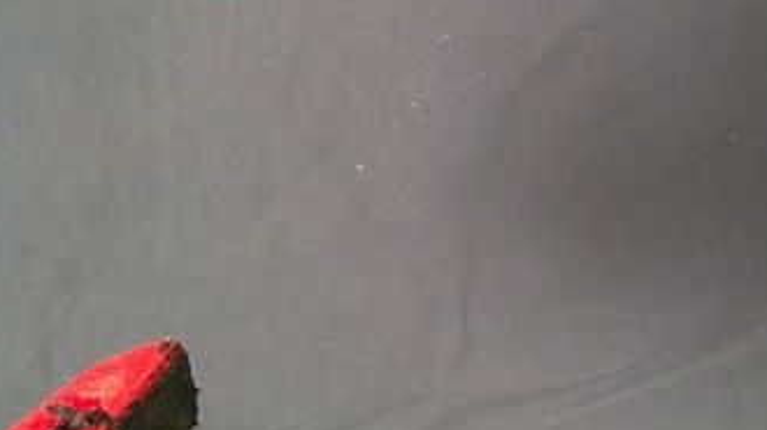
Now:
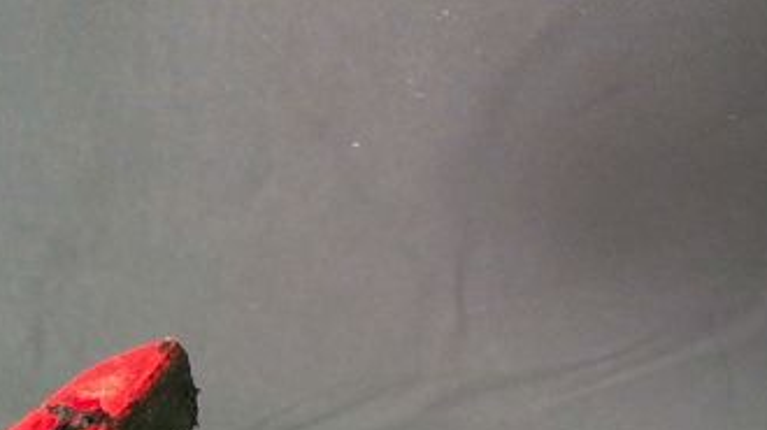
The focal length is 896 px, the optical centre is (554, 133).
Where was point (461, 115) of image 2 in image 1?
[464, 137]
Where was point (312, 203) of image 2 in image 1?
[317, 225]
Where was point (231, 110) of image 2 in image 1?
[235, 134]
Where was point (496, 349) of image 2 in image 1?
[501, 368]
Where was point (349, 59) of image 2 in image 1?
[353, 83]
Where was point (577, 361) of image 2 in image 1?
[582, 378]
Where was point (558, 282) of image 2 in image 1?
[563, 301]
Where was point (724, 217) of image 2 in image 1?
[727, 236]
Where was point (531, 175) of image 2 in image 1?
[534, 196]
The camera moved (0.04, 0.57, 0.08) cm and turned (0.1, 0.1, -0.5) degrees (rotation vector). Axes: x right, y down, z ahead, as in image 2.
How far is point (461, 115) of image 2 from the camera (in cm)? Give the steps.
Same point in image 1: (464, 137)
Lens distortion: small
Without the rotation = (464, 137) rotated by (-0.1, -0.1, 0.5) degrees = (462, 138)
Shift in y = 138 - 115 = 23 px
Pixels from centre = 138 - 133 = 5 px
Depth = (focal length * move down - pixels from centre * move ahead) / shift = (896 * 0.57 - 5 * 0.08) / 23 = (510.72 - 0.4) / 23 = 510.32 / 23 = 22.2 cm
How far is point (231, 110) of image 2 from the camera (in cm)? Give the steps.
Same point in image 1: (235, 134)
Lens distortion: small
Without the rotation = (235, 134) rotated by (-0.1, -0.1, 0.5) degrees = (233, 133)
Shift in y = 133 - 110 = 23 px
Pixels from centre = 133 - 133 = 0 px
Depth = (focal length * move down - pixels from centre * move ahead) / shift = (896 * 0.57 - 0 * 0.08) / 23 = (510.72 - 0) / 23 = 510.72 / 23 = 22.2 cm
